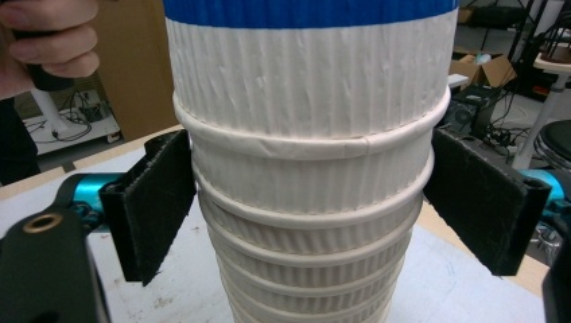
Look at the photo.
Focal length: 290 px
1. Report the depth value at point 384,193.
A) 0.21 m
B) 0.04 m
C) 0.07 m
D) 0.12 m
C) 0.07 m
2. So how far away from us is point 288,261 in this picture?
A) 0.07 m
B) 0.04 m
A) 0.07 m
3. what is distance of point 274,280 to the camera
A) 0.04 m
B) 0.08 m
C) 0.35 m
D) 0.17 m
B) 0.08 m
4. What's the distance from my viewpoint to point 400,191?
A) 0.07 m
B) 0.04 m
A) 0.07 m
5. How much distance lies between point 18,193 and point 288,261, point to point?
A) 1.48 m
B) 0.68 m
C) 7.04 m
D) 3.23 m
B) 0.68 m
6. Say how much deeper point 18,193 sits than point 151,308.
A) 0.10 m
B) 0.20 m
B) 0.20 m
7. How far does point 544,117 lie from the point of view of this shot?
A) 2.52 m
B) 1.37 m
B) 1.37 m
